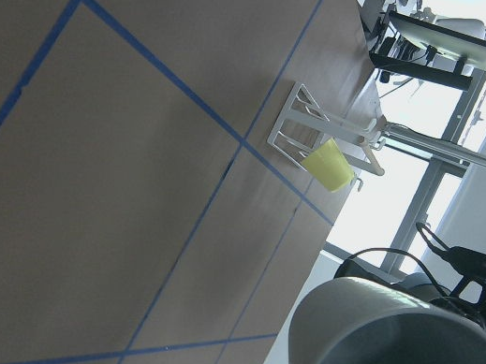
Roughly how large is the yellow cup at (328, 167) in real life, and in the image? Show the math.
Actual size ≈ 8.2 cm
Endpoints: (315, 149), (343, 186)
Size in the image = √((343 - 315)² + (186 - 149)²) = 46 px
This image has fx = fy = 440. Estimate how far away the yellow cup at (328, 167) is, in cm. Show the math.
Distance = focal length × actual size / size in the image = 440 × 8.2 / 46 = 78.4 cm
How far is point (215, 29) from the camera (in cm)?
58.1
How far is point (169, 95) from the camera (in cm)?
55.4
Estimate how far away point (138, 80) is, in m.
0.502
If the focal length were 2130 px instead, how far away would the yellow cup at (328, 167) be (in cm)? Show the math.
Distance = focal length × actual size / size in the image = 2130 × 8.2 / 46 = 379.7 cm
